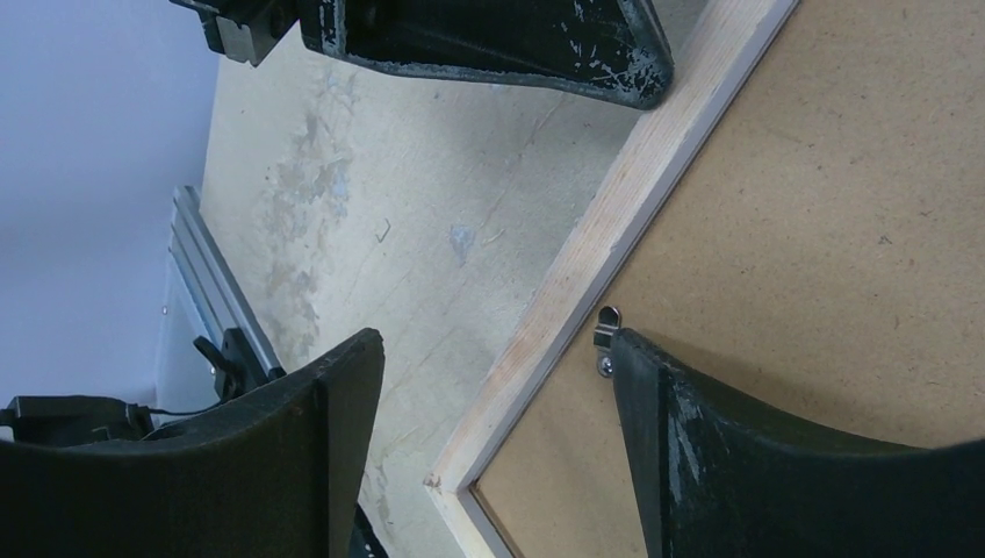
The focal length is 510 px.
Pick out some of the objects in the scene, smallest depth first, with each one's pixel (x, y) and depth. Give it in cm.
- wooden framed board: [820, 257], 11.6 cm
- wooden framed board: [730, 37], 11.9 cm
- small metal clip: [609, 317], 15.5 cm

